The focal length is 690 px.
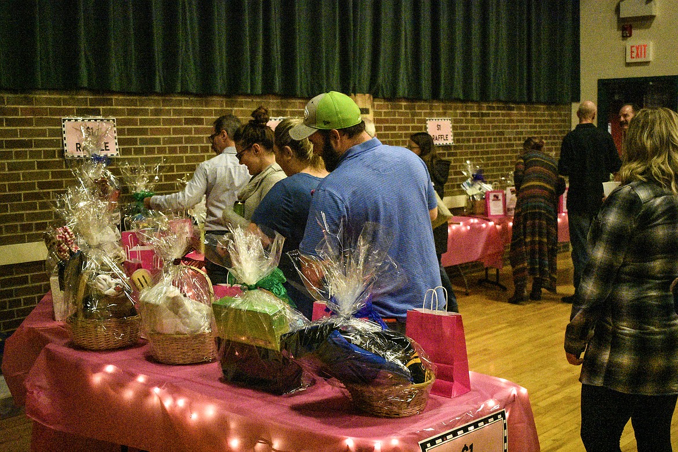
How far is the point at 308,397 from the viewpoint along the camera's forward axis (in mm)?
1828

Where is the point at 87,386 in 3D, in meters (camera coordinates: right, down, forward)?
(-0.83, 0.53, 2.28)

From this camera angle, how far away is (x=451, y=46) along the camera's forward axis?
24.1 feet

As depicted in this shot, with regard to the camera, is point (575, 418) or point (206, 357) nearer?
point (206, 357)

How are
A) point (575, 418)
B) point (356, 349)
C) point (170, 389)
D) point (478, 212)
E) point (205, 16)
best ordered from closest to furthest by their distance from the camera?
1. point (356, 349)
2. point (170, 389)
3. point (575, 418)
4. point (205, 16)
5. point (478, 212)

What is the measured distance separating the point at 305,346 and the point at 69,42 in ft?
12.3

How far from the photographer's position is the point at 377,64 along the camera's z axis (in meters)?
6.60

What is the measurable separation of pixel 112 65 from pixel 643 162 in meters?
3.80

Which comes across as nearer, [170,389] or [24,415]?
[170,389]

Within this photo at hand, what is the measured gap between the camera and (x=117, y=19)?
15.8 feet

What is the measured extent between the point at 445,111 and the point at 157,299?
587cm

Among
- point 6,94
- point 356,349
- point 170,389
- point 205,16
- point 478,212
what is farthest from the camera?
point 478,212

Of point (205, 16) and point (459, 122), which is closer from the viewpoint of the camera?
point (205, 16)

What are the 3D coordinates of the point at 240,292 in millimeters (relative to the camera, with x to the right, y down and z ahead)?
(-295, 199, 2072)

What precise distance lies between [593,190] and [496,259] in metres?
1.16

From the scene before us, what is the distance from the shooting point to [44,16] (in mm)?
4488

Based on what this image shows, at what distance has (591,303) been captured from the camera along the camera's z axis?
6.82 feet

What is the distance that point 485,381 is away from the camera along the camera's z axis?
6.34 feet

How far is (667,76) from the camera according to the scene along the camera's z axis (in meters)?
8.59

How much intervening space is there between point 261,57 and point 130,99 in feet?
3.93

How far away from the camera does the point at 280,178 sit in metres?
3.20

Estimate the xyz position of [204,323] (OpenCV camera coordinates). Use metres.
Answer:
(-0.42, 0.30, 2.13)

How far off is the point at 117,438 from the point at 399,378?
1.07 meters
